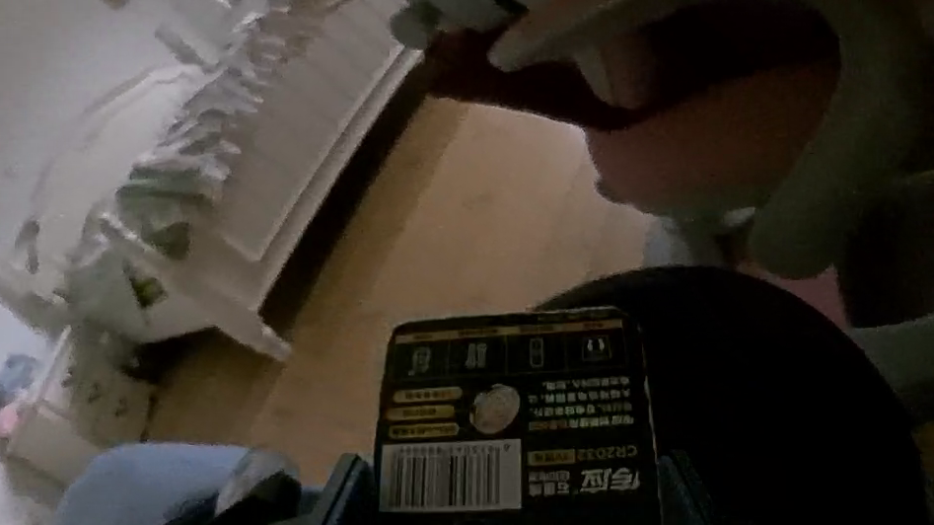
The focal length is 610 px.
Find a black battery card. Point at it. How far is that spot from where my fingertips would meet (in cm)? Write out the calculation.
Where the fingertips would meet: pixel (510, 491), depth ≈ 12.9 cm
Black battery card: pixel (518, 443), depth ≈ 12.1 cm
Forward = object depth - fingertip depth = 12.1 - 12.9 = -0.8 cm
Right of the fingertips ≈ 0.1 cm
Down from the fingertips ≈ -1.2 cm
Distance = sqrt(forward^2 + right^2 + down^2) = sqrt((-0.8)^2 + 0.1^2 + (-1.2)^2) = 1.4 cm
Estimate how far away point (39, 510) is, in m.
2.15
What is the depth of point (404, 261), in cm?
160.5
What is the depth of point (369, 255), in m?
1.77
